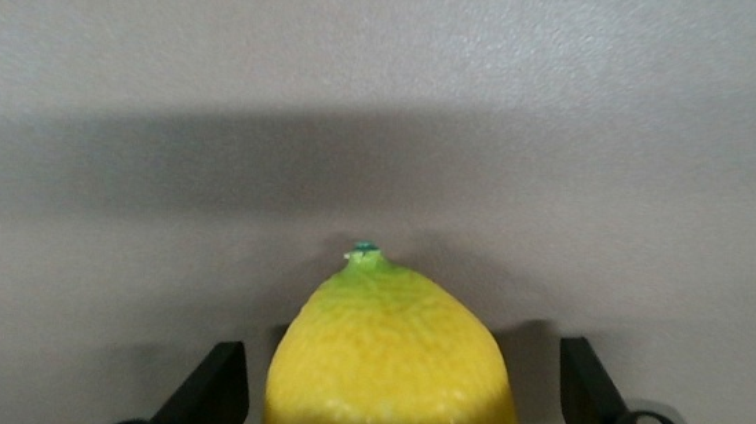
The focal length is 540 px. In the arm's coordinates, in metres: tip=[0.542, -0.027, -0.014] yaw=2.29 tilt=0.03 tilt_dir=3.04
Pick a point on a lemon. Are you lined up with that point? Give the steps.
Lemon: pixel (390, 383)
Going straight down, the gripper lands at: (404, 347)
Offset right in the picture ≈ 0.000 m
Offset up in the picture ≈ 0.018 m, after correcting for the viewing angle (in raw pixels, the point is below the landing spot)
Picture right, in the arm's axes = (cos(yaw), sin(yaw)) = (cos(2.29), sin(2.29)) = (-0.659, 0.752)
Picture up, in the arm's axes = (-sin(yaw), cos(yaw)) = (-0.752, -0.659)
Move = offset right * picture right + offset up * picture up = 0.000 * (-0.659, 0.752) + 0.018 * (-0.752, -0.659) = (-0.014, -0.012) m
Target = tip + move = (0.542, -0.027) + (-0.014, -0.012) = (0.528, -0.039) m
Length of the move = sqrt((-0.014)^2 + (-0.012)^2) = 0.018 m
Lined up (within 0.02 m)? 0.018 < 0.02, so yes
